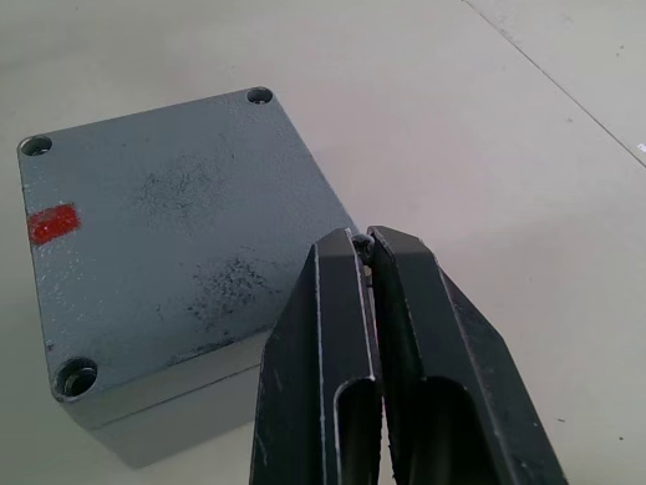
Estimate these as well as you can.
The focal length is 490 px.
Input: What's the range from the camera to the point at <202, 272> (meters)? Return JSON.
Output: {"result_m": 0.107}
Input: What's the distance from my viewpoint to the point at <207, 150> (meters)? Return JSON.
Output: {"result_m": 0.129}
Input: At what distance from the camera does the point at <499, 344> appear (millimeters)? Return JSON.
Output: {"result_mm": 68}
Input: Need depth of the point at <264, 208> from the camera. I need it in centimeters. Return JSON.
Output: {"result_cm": 11.9}
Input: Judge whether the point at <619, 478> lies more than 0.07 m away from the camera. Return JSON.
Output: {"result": true}
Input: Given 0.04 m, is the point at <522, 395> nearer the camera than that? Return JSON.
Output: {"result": false}
